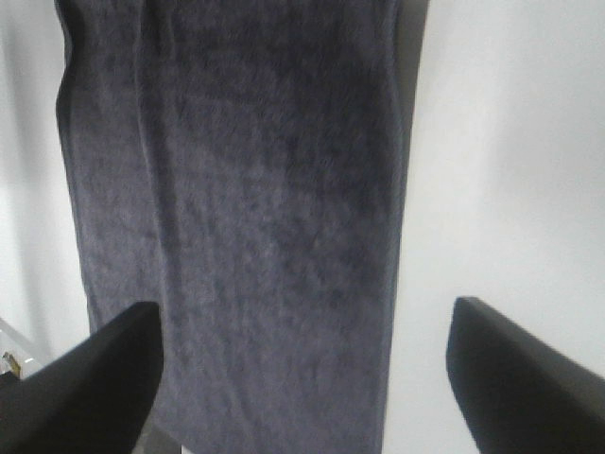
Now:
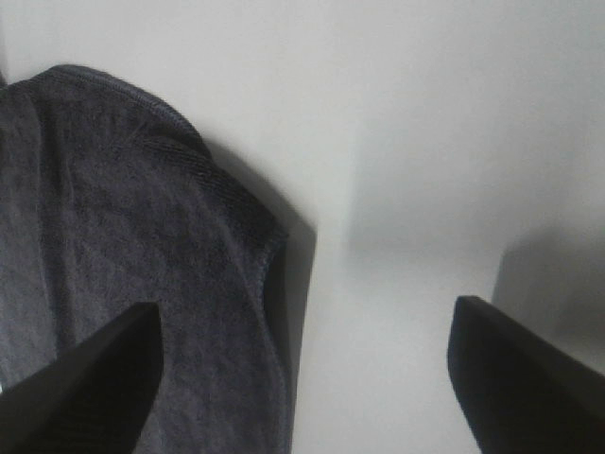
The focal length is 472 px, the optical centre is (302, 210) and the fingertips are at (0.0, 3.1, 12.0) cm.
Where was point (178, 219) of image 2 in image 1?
[290, 25]
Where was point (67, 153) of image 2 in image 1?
[170, 6]
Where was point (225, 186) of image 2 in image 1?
out of view
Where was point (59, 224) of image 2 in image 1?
[158, 86]
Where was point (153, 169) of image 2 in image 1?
out of view
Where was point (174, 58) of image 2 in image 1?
out of view
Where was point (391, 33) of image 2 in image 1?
out of view
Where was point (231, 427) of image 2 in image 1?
[346, 205]
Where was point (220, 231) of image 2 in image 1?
[338, 12]
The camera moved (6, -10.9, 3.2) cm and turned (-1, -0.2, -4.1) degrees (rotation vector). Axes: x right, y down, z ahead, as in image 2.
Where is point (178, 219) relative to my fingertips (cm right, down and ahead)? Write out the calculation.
In image 1: (290, 25)
Lens distortion: small
Without the rotation = (290, 25) rotated by (1, 0.2, 4.1) degrees = (305, 15)
Disparity in y = 15 - 219 = -204 px
Pixels from centre = 15 - 210 = -195 px
Depth = (focal length * move down - pixels from centre * move ahead) / disparity = (472 * (-10.9) - (-195) * 3.2) / (-204) = (-5144.8 - (-624)) / (-204) = -4520.8 / (-204) = 22.2 cm
Right of the camera = (x - centre x) * depth / focal length = (178 - 302) * 22.2 / 472 = -5.8 cm
Down from the camera = (y - centre y) * depth / focal length = (219 - 210) * 22.2 / 472 = 0.4 cm
From the fingertips = (right, down, depth) - fingertips = (-5.8, 0.4, 22.2) - (0.0, 3.1, 12.0) = (-5.8, -2.7, 10.2) cm
Between the fingers? no
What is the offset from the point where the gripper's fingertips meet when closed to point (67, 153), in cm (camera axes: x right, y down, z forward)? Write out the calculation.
In image 1: (170, 6)
Lens distortion: small
Without the rotation = (170, 6) rotated by (1, 0.2, 4.1) degrees = (186, -13)
Disparity in y = -13 - 153 = -166 px
Pixels from centre = -13 - 210 = -223 px
Depth = (focal length * move down - pixels from centre * move ahead) / disparity = (472 * (-10.9) - (-223) * 3.2) / (-166) = (-5144.8 - (-713.6)) / (-166) = -4431.2 / (-166) = 26.7 cm
Right of the camera = (x - centre x) * depth / focal length = (67 - 302) * 26.7 / 472 = -13.3 cm
Down from the camera = (y - centre y) * depth / focal length = (153 - 210) * 26.7 / 472 = -3.2 cm
From the fingertips = (right, down, depth) - fingertips = (-13.3, -3.2, 26.7) - (0.0, 3.1, 12.0) = (-13.3, -6.3, 14.7) cm
Between the fingers? no
